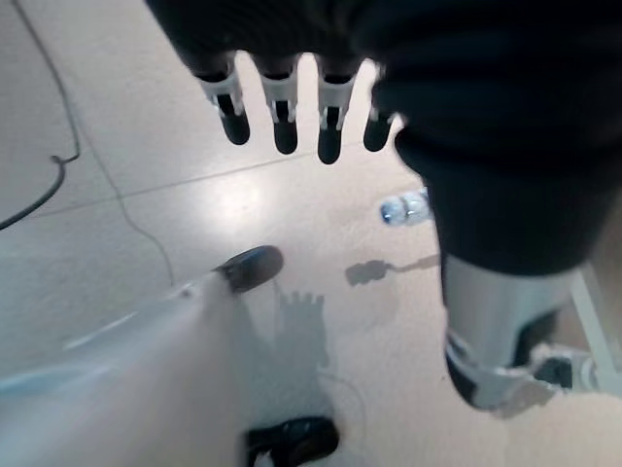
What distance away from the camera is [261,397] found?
0.582 m

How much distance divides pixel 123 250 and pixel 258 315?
0.280 meters

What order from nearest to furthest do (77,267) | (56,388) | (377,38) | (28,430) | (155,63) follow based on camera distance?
(377,38), (28,430), (56,388), (77,267), (155,63)

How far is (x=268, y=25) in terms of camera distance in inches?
2.90

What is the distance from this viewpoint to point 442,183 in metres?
0.076

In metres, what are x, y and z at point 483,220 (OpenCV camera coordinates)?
(0.042, -0.008, 0.076)

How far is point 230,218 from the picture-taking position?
615mm

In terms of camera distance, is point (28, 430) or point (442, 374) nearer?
point (28, 430)

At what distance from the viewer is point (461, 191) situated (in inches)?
2.90

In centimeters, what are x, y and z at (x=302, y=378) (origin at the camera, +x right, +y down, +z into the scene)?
(-2.8, 25.2, 59.9)

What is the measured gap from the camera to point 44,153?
1.882 ft

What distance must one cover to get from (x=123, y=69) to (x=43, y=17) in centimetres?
19.9

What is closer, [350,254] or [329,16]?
[329,16]

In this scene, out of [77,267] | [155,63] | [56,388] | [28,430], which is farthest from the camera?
[155,63]

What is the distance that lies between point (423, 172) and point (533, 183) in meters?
0.024

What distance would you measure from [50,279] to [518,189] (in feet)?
2.342

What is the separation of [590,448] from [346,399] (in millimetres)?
578

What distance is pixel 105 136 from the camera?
598 mm

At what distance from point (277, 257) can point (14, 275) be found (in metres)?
0.468

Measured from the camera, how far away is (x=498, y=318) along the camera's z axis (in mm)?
96

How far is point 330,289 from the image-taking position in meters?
0.627

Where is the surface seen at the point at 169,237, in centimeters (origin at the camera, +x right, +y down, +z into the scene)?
(-28.6, -2.6, 58.9)
